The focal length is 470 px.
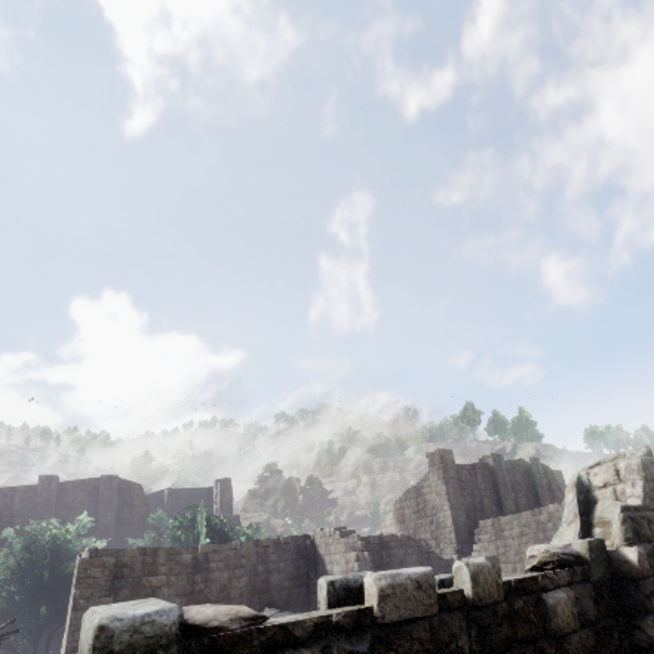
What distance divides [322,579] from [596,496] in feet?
15.4

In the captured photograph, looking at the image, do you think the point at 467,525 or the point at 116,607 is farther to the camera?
the point at 467,525

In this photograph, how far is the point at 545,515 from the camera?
22.1 meters

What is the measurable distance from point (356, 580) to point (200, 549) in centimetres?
1971

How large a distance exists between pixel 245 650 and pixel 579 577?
3.77 m

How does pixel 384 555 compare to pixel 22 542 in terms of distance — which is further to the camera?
pixel 22 542

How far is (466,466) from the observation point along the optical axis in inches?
1219

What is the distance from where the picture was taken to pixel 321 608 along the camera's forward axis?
12.6 feet

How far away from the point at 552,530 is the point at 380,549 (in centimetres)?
918

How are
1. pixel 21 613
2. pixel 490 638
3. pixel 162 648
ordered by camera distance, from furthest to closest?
pixel 21 613 > pixel 490 638 > pixel 162 648

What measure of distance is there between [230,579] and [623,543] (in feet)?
65.7

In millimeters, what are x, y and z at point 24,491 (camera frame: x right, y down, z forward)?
(-23459, 13241, 38457)

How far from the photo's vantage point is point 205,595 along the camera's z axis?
2026 centimetres

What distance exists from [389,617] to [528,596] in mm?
1763

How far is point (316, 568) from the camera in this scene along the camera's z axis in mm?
22587

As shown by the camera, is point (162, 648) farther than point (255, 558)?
No

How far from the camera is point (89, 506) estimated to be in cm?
3928

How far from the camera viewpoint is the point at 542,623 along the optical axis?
13.7ft

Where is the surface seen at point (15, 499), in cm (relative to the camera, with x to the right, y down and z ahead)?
(-2391, 1368, 3807)

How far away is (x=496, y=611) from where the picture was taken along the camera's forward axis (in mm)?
3975

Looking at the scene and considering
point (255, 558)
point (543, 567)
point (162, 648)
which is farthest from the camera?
point (255, 558)

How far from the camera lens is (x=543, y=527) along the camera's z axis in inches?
868

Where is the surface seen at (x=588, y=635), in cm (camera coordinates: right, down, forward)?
(273, 324, 439)
